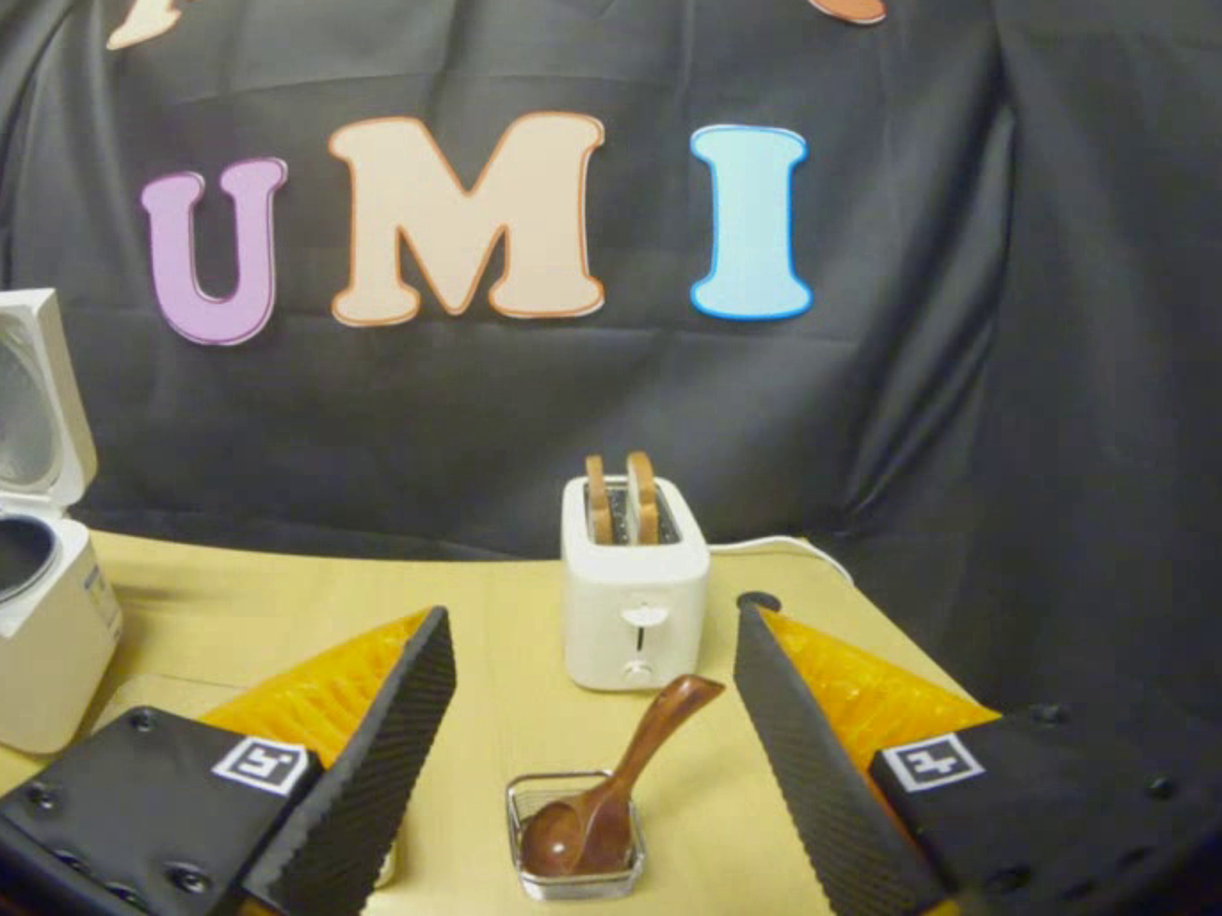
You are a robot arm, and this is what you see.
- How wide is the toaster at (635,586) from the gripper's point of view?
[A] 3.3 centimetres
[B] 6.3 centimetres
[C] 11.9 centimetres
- C
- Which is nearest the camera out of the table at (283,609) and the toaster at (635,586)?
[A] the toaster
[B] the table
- A
